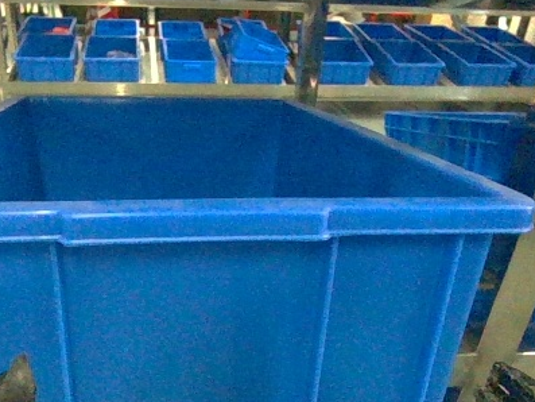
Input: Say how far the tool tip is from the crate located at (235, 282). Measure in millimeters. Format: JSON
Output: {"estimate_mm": 170}
